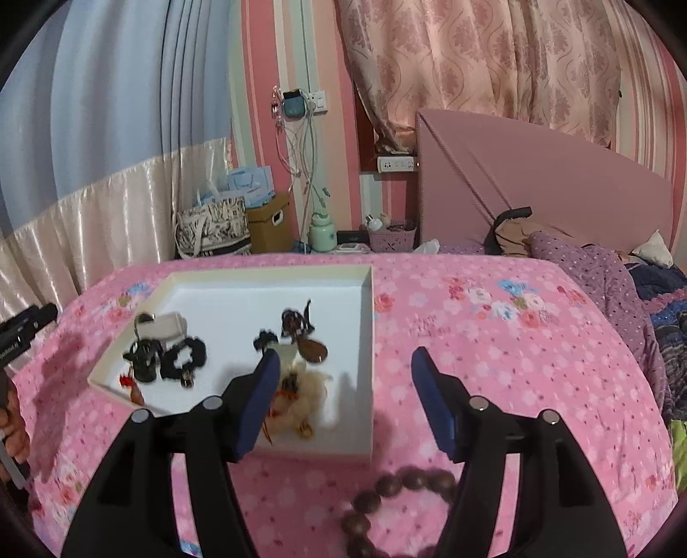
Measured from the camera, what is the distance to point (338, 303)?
330 millimetres

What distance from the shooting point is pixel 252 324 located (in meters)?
0.307

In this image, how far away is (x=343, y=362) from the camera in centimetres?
25.3

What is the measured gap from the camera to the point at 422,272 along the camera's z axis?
35.8 cm

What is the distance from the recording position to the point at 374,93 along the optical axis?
2.498 feet

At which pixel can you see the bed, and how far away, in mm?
(494, 344), 238 mm

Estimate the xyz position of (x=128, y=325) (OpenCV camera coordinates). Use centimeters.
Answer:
(-29.4, 5.9, 26.9)

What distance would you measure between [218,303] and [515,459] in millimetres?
390

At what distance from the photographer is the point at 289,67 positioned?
768mm

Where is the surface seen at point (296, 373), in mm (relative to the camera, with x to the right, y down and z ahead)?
(-41, 81, 222)

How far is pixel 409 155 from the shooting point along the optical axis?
918 mm

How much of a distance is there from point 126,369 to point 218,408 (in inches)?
11.97

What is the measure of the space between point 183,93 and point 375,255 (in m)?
0.796

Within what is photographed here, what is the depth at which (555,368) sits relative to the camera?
19.9 cm

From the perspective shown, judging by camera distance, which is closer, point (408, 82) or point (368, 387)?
point (368, 387)

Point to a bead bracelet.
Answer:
(399, 502)

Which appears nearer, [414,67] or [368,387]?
[368,387]

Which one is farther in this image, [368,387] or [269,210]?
[269,210]

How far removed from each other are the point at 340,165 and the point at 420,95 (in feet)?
1.425
